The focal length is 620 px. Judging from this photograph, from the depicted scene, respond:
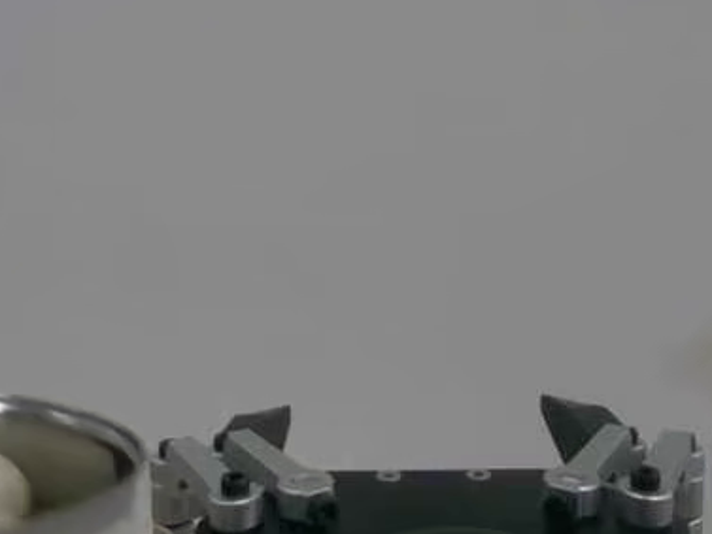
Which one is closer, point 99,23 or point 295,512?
point 295,512

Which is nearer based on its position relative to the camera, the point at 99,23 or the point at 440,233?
the point at 440,233

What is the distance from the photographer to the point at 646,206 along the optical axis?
21.67 inches

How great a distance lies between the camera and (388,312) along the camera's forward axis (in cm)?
61.0

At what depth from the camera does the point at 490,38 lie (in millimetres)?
603

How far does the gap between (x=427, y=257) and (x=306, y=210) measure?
13.9cm

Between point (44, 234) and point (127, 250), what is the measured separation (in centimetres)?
11.1

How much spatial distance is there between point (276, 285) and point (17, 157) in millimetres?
364

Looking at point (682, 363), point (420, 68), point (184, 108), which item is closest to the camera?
point (682, 363)

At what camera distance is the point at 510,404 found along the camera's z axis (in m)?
0.567

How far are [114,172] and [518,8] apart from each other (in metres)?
0.472

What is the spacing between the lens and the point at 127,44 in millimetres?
720

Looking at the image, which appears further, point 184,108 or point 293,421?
point 184,108

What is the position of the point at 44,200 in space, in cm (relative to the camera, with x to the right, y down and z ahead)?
(-36.1, -7.7, 74.1)

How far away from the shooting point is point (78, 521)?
11.51 inches

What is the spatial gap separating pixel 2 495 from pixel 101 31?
51.9 centimetres

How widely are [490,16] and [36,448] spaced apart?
1.783 feet

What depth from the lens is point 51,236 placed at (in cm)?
73.5

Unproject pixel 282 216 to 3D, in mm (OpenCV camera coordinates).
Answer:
(-76, -53, 658)

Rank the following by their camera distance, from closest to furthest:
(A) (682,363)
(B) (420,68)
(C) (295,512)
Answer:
(C) (295,512) → (A) (682,363) → (B) (420,68)

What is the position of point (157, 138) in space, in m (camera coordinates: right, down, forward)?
(-0.221, -0.144, 0.710)

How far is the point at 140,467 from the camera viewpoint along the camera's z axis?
36.9cm

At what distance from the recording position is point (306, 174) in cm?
65.1
